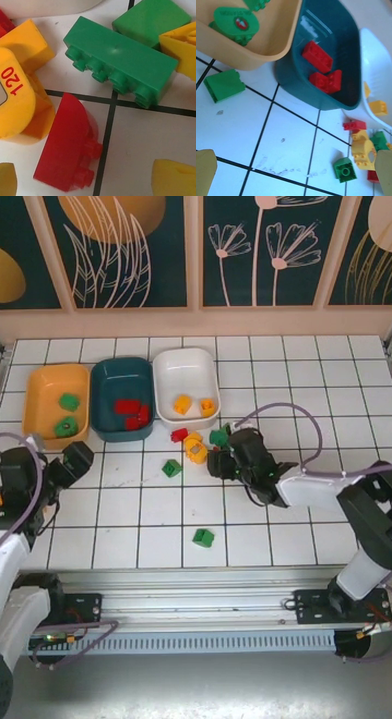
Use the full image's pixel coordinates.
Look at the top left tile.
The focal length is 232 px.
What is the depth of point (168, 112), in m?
0.139
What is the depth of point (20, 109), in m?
0.130
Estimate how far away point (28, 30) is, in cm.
16.6
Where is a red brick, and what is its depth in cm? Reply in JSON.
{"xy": [65, 141], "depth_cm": 11.8}
